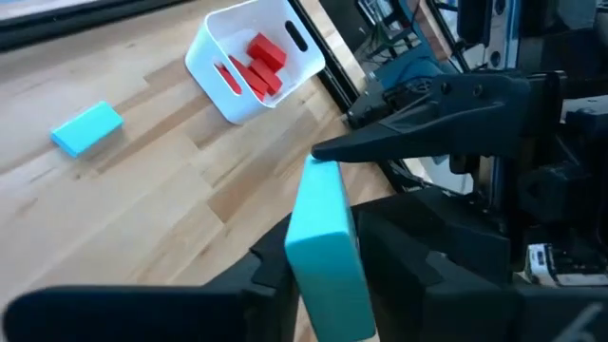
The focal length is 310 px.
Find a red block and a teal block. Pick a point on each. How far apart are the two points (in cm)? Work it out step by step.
Red block: pixel (262, 50), depth ≈ 50.4 cm
Teal block: pixel (321, 252), depth ≈ 7.3 cm
Offset in the image plane ≈ 23.3 cm
Depth offset = 50.4 - 7.3 = 43.1 cm
Straight-line distance = √(offset in the image plane² + depth offset²) = √(23.3² + 43.1²) = 49.0 cm
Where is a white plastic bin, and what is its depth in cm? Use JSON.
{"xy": [233, 24], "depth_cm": 45.2}
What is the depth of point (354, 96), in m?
0.69
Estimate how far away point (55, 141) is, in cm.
29.7
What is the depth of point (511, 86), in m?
0.11
